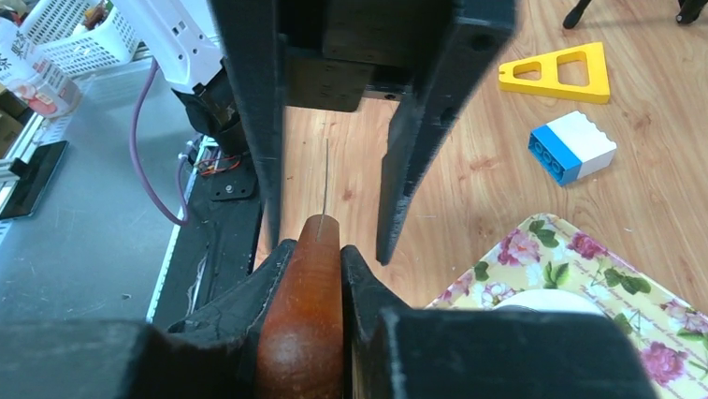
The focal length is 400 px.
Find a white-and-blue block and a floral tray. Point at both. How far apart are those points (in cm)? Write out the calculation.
White-and-blue block: at (571, 148), depth: about 42.7 cm
Floral tray: at (547, 256), depth: about 40.3 cm
Gap across the image: about 11.9 cm
Depth gap = 42.7 - 40.3 = 2.4 cm
Total distance = sqrt(gap across the image^2 + depth gap^2) = sqrt(11.9^2 + 2.4^2) = 12.1 cm
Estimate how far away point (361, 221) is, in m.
0.489
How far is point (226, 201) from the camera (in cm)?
56.4
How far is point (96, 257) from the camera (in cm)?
57.7
